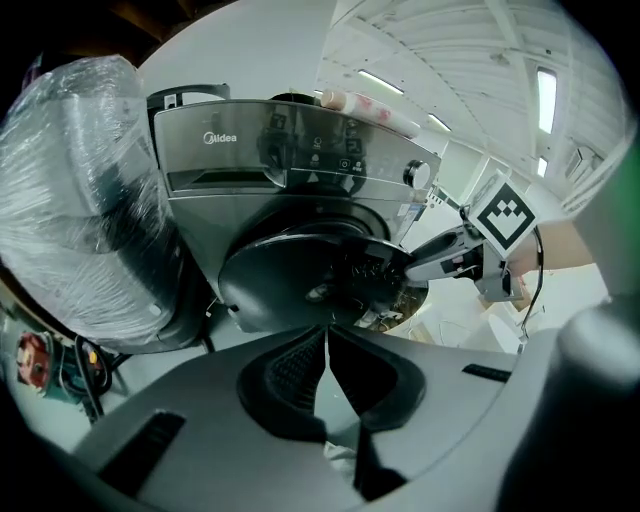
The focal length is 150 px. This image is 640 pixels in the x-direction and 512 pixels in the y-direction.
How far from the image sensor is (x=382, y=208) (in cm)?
32.7

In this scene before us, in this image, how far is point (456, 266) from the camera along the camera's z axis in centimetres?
15.5

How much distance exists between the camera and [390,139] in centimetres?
22.0

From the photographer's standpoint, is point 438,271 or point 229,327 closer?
point 438,271

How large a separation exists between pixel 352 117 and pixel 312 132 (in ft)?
0.223

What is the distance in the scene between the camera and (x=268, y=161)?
19.3cm

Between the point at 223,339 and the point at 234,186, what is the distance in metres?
0.761

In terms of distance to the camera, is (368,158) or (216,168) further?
(368,158)

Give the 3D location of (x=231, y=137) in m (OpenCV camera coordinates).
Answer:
(-0.121, -0.156, 0.153)

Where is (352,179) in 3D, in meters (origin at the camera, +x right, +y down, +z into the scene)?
(0.054, -0.135, 0.253)

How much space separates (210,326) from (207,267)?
58.5 cm

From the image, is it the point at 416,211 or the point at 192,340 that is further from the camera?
the point at 192,340

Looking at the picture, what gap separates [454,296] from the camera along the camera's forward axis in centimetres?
157.0

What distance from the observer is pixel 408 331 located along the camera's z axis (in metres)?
1.129

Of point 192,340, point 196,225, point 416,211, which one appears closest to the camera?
point 196,225

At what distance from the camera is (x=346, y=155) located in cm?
21.9

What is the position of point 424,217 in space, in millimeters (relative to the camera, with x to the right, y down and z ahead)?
(2196, -792, 2841)

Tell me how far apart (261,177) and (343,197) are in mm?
149

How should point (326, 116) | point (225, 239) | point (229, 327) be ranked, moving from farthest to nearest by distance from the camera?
point (229, 327)
point (225, 239)
point (326, 116)

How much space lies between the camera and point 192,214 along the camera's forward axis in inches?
8.05

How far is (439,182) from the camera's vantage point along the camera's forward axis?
10.833 feet

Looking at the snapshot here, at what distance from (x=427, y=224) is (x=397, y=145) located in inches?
129.22

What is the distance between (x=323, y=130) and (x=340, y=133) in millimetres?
28
